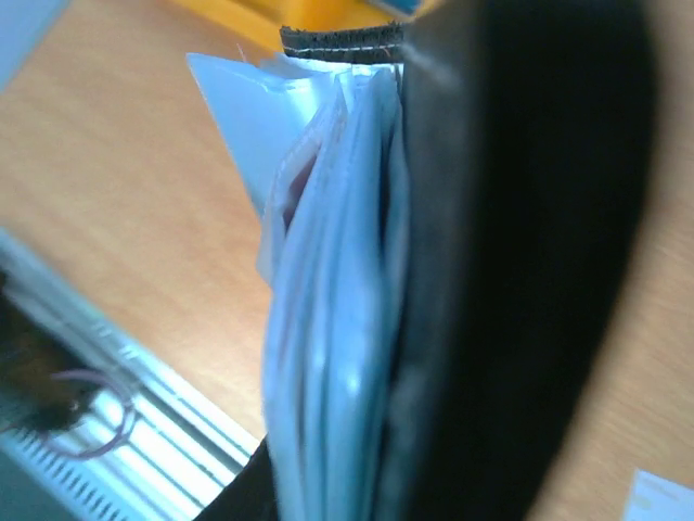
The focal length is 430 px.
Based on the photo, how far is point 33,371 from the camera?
430 millimetres

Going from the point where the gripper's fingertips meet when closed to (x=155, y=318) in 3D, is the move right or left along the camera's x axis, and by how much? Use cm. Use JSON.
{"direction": "left", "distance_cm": 20.3}

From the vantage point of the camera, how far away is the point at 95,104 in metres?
0.498

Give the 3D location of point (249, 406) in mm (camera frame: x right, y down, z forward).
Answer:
(-96, 152, 435)

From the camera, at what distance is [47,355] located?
1.468ft

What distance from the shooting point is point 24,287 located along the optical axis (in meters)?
0.480

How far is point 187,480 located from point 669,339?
0.494 meters

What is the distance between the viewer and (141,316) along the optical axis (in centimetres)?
46.0

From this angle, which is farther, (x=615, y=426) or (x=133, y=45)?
(x=133, y=45)

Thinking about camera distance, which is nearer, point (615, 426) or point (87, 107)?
point (615, 426)

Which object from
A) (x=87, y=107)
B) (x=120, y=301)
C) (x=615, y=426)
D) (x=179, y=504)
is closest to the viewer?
(x=615, y=426)

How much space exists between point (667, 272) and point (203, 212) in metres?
0.474

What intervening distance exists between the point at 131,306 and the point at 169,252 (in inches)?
2.83

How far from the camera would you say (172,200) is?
1.550 feet

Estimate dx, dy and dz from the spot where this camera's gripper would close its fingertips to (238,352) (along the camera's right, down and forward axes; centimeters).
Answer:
(-11.1, 6.5, 34.8)

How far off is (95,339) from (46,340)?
52mm

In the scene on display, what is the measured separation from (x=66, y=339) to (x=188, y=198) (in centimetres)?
20.5

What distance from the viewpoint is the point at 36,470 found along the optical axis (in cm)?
44.8

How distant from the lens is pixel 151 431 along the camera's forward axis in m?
0.443

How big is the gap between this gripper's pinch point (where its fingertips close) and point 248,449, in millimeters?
384

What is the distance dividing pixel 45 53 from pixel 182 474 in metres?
0.519

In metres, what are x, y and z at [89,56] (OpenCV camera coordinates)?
(-0.306, -0.241, 0.508)

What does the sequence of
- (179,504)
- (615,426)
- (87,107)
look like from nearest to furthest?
(615,426), (179,504), (87,107)

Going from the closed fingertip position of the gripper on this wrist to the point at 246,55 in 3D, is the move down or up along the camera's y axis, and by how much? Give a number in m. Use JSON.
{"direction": "up", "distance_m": 0.264}

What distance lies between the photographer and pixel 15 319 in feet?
1.467

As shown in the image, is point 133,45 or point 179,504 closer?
point 179,504

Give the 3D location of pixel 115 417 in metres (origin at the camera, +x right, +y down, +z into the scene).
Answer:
(-0.242, 0.170, 0.448)
